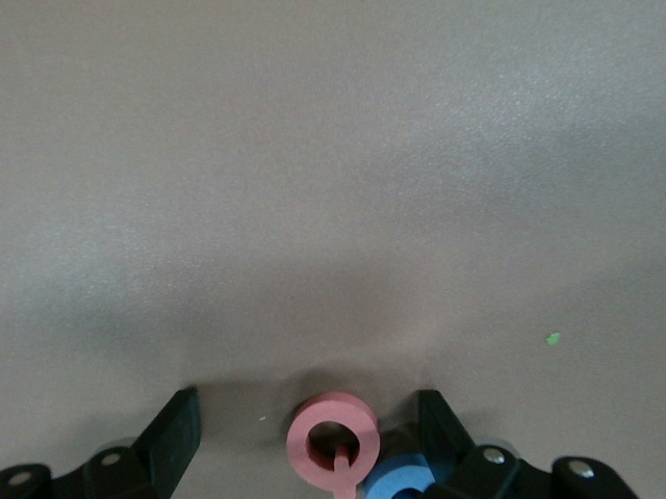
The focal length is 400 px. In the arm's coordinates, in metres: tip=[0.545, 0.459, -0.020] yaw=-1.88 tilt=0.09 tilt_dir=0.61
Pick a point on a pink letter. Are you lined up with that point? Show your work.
Pink letter: at (333, 438)
Going straight down, the gripper lands at: (308, 397)
Error right in the image ≈ 0.011 m
Error up in the image ≈ -0.008 m
Image right, in the arm's axes = (cos(yaw), sin(yaw)) = (cos(-1.88), sin(-1.88)) = (-0.304, -0.953)
Image up, in the arm's axes = (-sin(yaw), cos(yaw)) = (0.953, -0.304)
Move = error right × image right + error up × image up = 0.011 × (-0.304, -0.953) + (-0.008) × (0.953, -0.304) = (-0.011, -0.008) m
Goal = tip + move = (0.545, 0.459) + (-0.011, -0.008) = (0.534, 0.451) m
Distance to move = √((-0.011)² + (-0.008)²) = 0.014 m
Lined up (within 0.02 m)? 0.014 < 0.02, so yes
